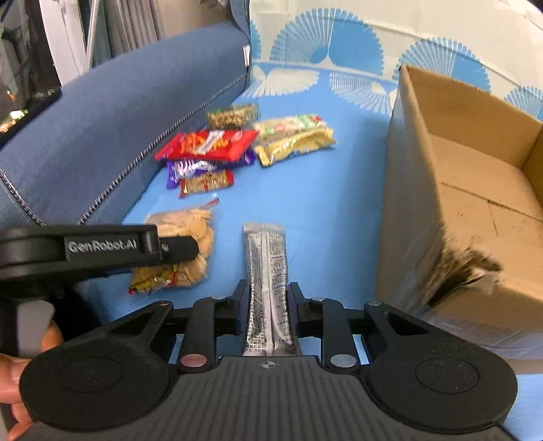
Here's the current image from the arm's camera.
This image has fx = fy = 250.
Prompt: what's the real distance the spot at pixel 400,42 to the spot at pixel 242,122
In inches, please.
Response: 16.8 in.

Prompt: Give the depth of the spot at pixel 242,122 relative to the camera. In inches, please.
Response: 14.3 in.

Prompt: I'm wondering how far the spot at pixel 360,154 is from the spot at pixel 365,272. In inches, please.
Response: 7.6 in.

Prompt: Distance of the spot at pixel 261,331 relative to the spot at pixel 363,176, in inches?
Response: 10.1 in.

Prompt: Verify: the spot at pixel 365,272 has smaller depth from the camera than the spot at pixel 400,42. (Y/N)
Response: Y.

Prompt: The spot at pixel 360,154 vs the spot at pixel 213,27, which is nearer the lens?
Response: The spot at pixel 360,154.

